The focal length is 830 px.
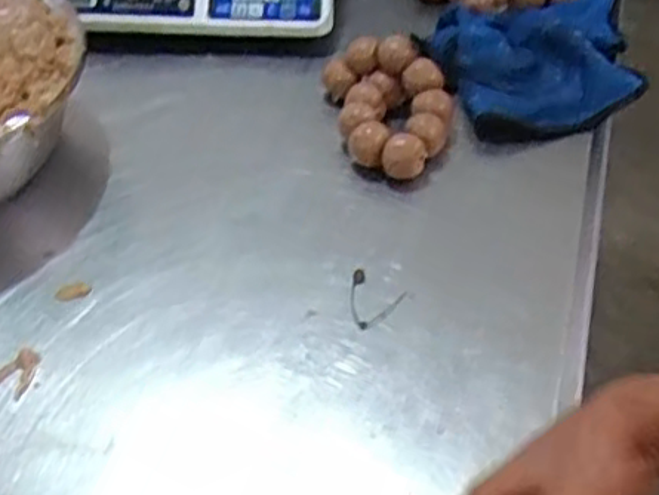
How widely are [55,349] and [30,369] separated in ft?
0.073

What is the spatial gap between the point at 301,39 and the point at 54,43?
0.772 ft

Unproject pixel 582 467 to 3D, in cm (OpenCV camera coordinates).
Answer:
(12.0, 10.4, 39.2)

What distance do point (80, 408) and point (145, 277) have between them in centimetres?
12.0

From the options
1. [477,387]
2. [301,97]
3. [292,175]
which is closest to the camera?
[477,387]

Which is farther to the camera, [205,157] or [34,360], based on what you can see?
[205,157]

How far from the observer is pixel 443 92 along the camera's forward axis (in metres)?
0.728

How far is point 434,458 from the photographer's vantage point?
21.08 inches

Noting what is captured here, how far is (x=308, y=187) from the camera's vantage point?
0.706 meters

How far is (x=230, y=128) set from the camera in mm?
775

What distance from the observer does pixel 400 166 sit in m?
0.701

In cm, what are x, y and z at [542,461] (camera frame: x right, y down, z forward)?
(10.4, 10.4, 40.3)

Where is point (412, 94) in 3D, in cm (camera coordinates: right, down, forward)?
(7.5, -13.9, 74.7)

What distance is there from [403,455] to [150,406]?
174 mm

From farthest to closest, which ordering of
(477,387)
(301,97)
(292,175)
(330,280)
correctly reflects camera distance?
(301,97) → (292,175) → (330,280) → (477,387)

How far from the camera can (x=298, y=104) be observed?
2.627ft

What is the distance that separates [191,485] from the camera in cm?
53.4

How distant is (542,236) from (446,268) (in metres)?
0.102

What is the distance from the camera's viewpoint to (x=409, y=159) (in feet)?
2.288

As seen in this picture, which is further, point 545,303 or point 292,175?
point 292,175

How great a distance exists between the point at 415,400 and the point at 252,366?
115 mm

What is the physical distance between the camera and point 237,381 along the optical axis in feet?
1.899
